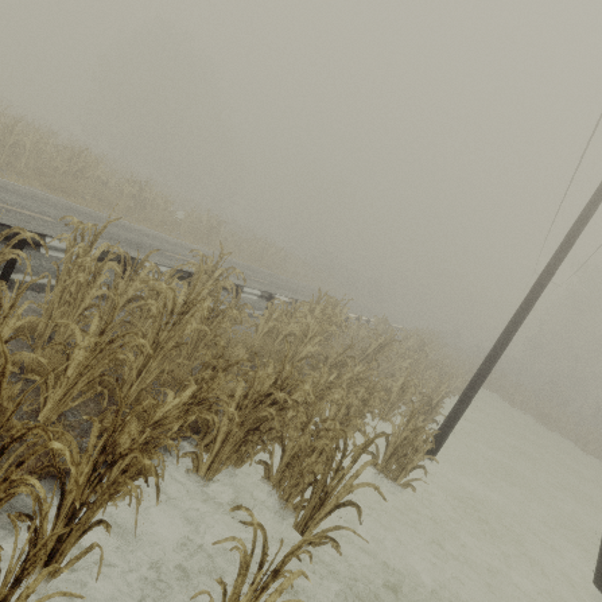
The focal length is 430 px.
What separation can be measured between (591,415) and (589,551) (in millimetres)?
28729

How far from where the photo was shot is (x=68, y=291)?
18.0ft

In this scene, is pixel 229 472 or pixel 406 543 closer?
pixel 229 472

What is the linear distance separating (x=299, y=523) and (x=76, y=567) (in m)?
2.45

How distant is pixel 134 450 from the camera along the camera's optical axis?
3.01 metres

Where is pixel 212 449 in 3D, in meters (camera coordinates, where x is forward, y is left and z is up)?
(5.16, 1.07, -1.75)

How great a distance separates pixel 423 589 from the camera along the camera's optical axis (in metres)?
6.17

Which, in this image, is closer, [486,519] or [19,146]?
[486,519]

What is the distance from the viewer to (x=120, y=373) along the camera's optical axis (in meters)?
5.96

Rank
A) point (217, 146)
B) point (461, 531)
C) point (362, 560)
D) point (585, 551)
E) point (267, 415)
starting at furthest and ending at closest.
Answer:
point (217, 146), point (585, 551), point (461, 531), point (362, 560), point (267, 415)

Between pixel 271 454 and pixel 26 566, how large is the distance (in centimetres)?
387

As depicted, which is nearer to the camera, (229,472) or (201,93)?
(229,472)

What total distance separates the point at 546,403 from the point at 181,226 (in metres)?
28.3

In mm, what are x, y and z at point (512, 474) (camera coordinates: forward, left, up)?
(15880, -7582, -6217)

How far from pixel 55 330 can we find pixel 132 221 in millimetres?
13633

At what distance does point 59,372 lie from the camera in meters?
4.80

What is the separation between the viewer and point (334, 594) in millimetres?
5099

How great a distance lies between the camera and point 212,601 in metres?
3.27

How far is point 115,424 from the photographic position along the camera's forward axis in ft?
10.0

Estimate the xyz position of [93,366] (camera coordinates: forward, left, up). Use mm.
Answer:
(4143, 2010, -630)

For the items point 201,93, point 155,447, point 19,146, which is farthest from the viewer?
point 201,93
